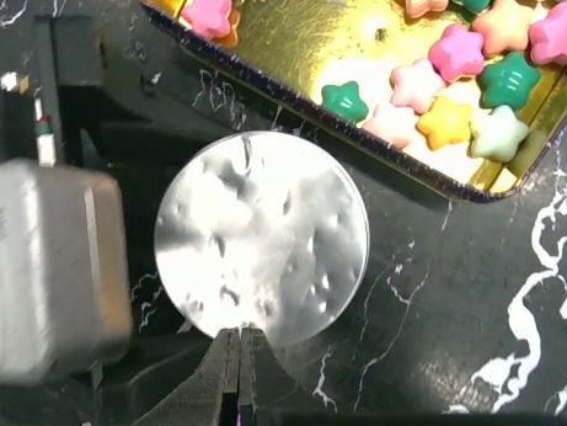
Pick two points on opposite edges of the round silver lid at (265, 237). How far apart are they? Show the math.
Real size ≈ 8.1 cm
Edges: (158, 222), (368, 252)
Size in the image = sqrt((368 - 158)^2 + (252 - 222)^2) = 212 px
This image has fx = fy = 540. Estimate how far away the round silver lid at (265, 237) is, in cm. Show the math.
Depth = focal length * real size / size in the image = 540 * 8.1 / 212 = 20.6 cm
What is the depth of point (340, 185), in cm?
19.4
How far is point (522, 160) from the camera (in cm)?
21.7
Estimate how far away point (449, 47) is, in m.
0.223
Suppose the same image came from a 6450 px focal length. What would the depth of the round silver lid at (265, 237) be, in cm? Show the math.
Depth = focal length * real size / size in the image = 6450 * 8.1 / 212 = 246.4 cm
